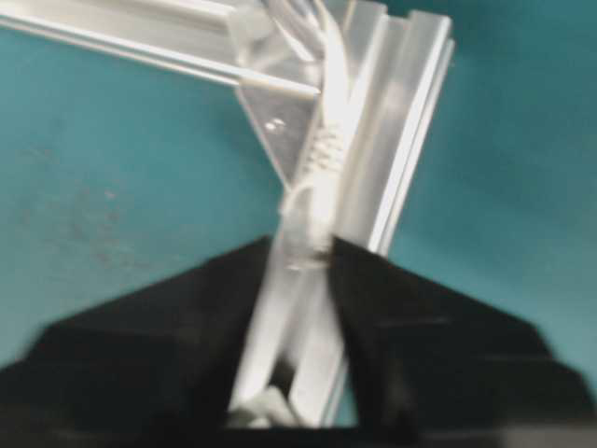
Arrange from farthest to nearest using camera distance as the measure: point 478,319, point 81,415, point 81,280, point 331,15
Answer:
point 81,280 > point 331,15 > point 478,319 > point 81,415

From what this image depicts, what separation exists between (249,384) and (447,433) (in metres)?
0.118

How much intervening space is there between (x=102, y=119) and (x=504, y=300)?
161 mm

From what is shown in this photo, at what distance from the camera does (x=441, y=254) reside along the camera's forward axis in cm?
19.7

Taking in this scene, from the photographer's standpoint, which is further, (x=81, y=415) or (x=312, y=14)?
(x=312, y=14)

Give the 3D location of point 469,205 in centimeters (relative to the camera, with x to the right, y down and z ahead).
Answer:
(5.6, -0.9, 19.5)

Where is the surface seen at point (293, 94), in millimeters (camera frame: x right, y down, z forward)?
(0, -43, 187)

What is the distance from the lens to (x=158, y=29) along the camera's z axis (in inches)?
7.82

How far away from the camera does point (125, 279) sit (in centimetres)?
22.9

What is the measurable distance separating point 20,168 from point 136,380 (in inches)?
7.83

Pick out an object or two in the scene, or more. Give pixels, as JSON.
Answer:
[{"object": "cable", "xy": [322, 150]}]

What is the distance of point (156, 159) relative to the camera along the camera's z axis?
0.747 feet

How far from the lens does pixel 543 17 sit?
0.192 m

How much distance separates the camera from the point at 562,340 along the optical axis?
186 mm

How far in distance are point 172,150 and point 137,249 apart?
39 mm

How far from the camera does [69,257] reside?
236 millimetres

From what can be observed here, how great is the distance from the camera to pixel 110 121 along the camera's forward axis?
0.234m

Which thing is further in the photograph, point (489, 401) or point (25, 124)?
point (25, 124)
